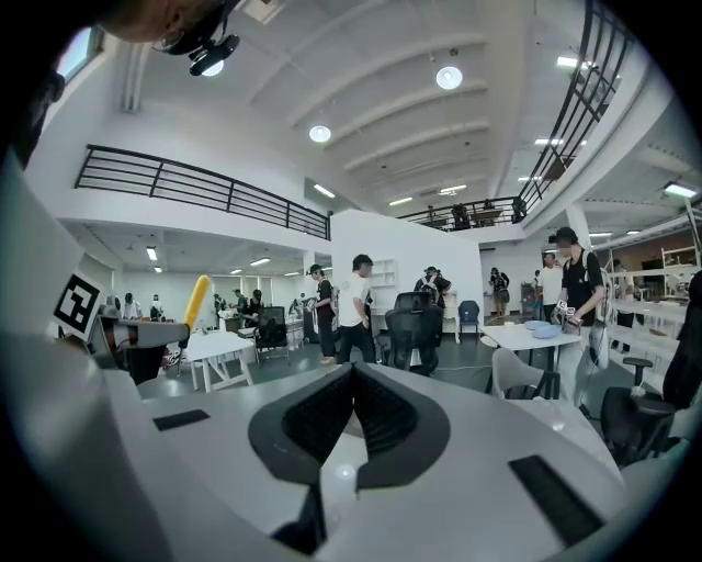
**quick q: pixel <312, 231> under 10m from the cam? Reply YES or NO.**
YES.

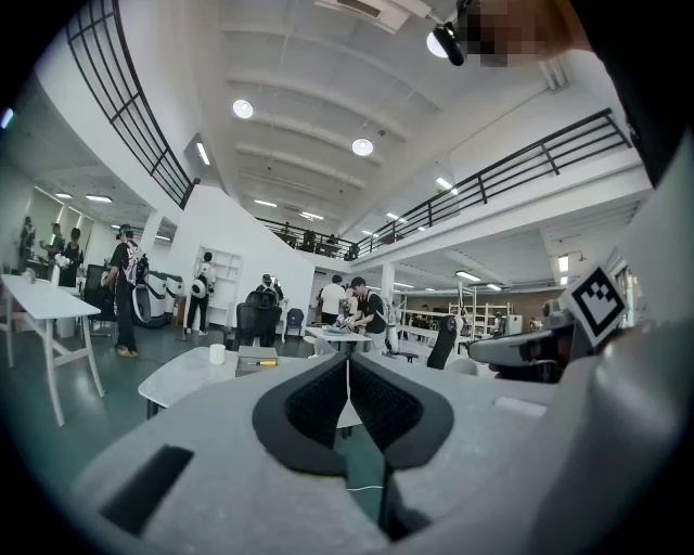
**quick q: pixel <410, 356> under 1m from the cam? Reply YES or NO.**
NO.

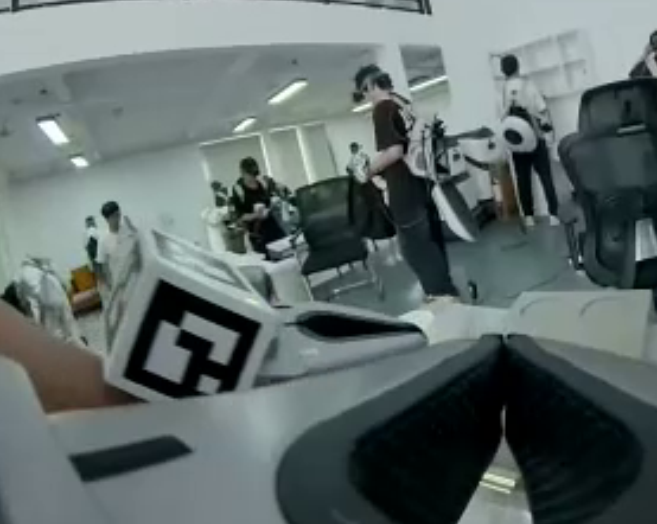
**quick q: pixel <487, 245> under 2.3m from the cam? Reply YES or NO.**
NO.

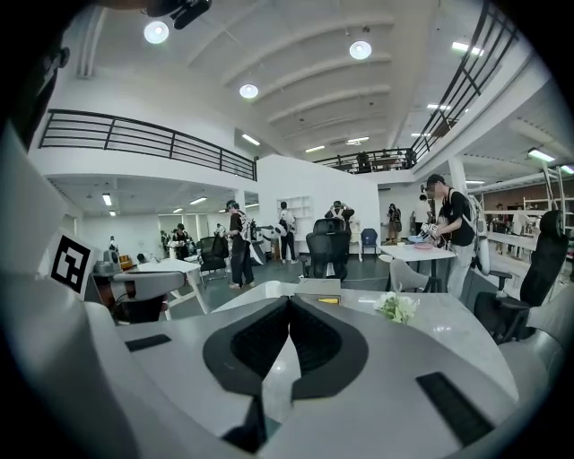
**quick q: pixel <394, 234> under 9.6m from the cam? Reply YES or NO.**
YES.

